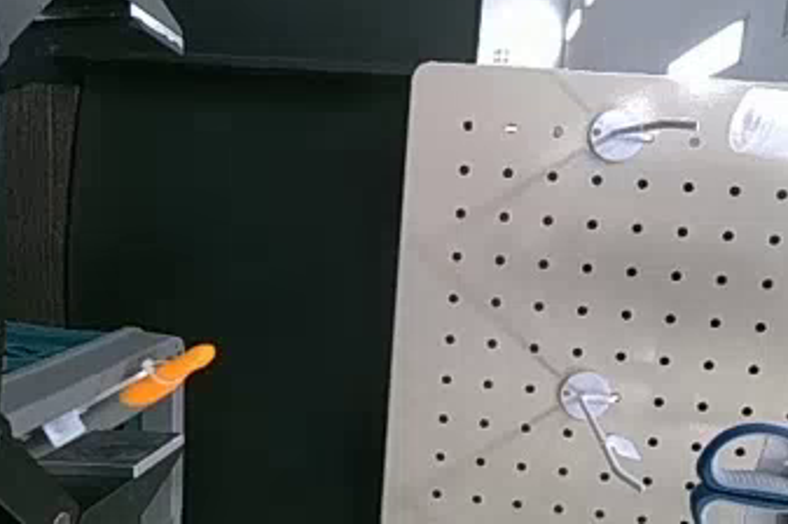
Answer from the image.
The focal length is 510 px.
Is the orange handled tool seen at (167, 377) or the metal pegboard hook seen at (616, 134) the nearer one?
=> the orange handled tool
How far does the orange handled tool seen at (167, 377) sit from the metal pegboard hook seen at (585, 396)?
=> 0.255 metres
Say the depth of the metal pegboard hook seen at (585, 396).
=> 0.343 metres
